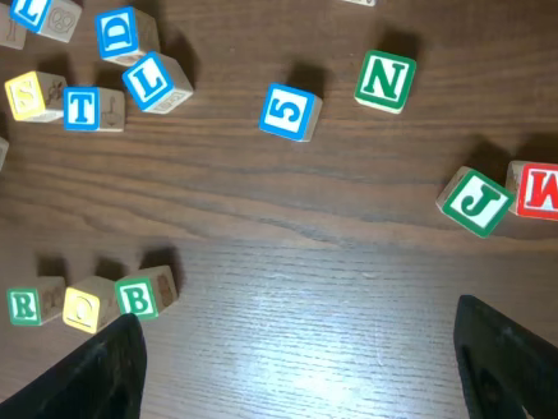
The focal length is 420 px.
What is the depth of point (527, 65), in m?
0.249
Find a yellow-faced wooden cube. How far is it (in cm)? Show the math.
Position in the image: (33, 91)
Edges: (35, 72), (35, 121)
Size in the image = 121 - 72 = 49 px
Actual size: about 3.7 cm
Distance from the camera = focal length * actual size / size in the image = 420 * 3.7 / 49 = 31.7 cm
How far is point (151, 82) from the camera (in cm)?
27.9
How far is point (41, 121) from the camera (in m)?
0.330
